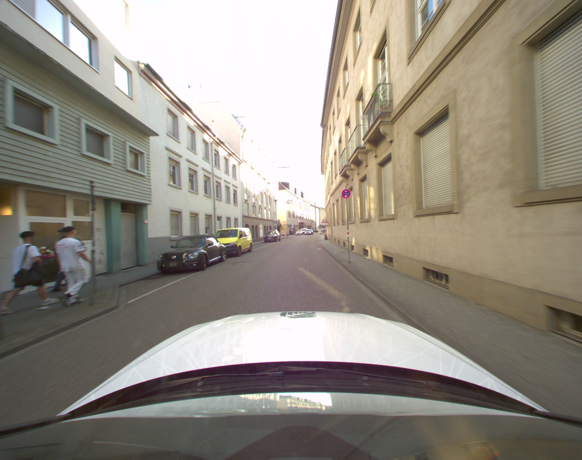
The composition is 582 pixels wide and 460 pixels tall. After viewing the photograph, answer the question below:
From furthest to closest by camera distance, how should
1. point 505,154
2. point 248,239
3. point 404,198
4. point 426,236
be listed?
point 248,239 > point 404,198 > point 426,236 > point 505,154

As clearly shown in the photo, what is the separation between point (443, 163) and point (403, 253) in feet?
9.37

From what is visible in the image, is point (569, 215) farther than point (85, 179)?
No

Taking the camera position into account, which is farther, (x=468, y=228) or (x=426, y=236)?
(x=426, y=236)

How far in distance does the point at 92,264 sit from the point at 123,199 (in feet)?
17.3

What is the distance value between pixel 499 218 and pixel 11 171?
10.7 metres

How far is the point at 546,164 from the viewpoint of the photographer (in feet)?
9.64

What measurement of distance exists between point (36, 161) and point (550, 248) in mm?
11080

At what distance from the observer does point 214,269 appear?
9.34 metres

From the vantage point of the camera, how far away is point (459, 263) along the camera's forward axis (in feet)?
14.5

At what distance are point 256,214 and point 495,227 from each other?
99.2ft

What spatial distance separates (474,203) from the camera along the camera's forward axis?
13.1 ft

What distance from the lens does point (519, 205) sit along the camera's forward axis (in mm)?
3165

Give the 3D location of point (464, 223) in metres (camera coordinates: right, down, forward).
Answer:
(3.29, -0.10, 4.23)

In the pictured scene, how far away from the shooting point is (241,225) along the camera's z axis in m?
26.0

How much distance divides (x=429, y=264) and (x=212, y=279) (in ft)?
21.0

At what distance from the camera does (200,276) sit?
7.88 metres

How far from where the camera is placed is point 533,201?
295cm

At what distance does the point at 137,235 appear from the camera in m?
10.5

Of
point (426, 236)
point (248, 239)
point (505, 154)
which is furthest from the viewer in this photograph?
point (248, 239)

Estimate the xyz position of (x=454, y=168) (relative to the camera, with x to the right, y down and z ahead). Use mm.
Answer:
(3240, -1209, 4439)

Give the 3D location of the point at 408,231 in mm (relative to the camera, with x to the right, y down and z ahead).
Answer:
(3345, 84, 6447)

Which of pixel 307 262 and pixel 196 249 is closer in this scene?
pixel 196 249
